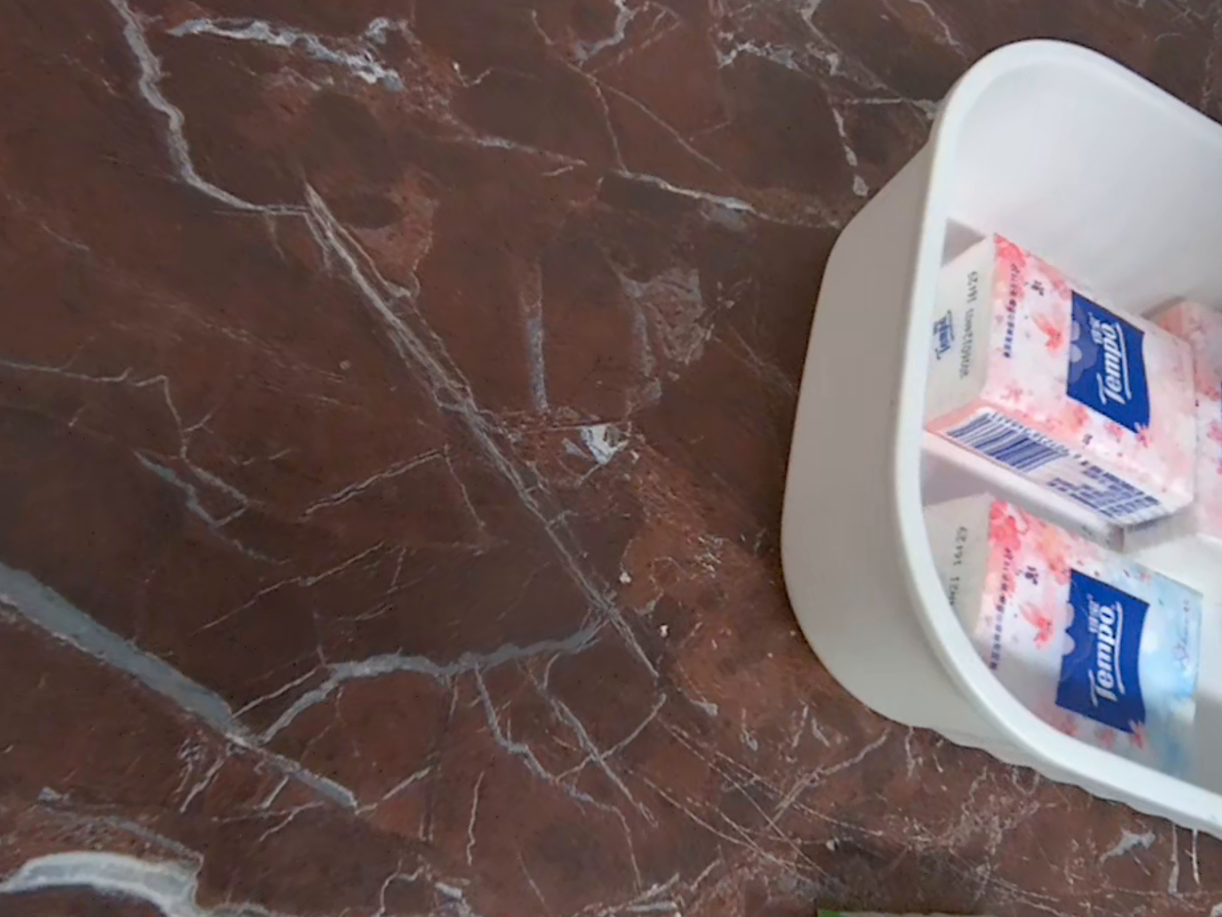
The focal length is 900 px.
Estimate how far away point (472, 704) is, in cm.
20.3
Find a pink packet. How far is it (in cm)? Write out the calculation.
Location: (1058, 380)
Opposite edges: (1019, 476), (1107, 307)
Span in pixels = √((1107 - 1019)² + (476 - 307)²) = 191 px
True span ≈ 5.1 cm
Distance from the camera = focal length · true span / span in pixels = 900 · 5.1 / 191 = 24.0 cm
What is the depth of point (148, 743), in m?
0.180
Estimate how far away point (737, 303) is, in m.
0.251
